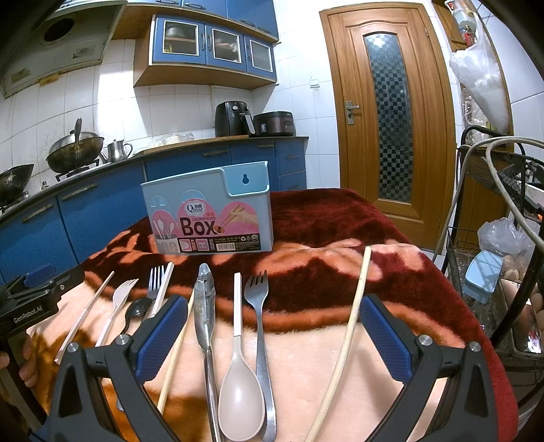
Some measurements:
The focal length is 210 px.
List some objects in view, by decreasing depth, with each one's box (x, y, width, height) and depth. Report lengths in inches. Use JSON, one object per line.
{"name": "black air fryer", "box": [215, 101, 40, 36], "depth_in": 46.2}
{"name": "metal kettle", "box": [99, 140, 34, 23], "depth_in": 32.8}
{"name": "light blue plastic container", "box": [141, 161, 132, 93], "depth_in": 10.2}
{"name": "white plastic fork", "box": [95, 279, 43, 68], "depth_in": 7.4}
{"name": "metal fork", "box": [244, 270, 32, 172], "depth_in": 7.4}
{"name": "metal table knife", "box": [193, 263, 30, 179], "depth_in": 7.1}
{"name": "white chopstick", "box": [149, 262, 25, 56], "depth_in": 6.9}
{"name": "black spoon", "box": [120, 296, 33, 38], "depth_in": 6.8}

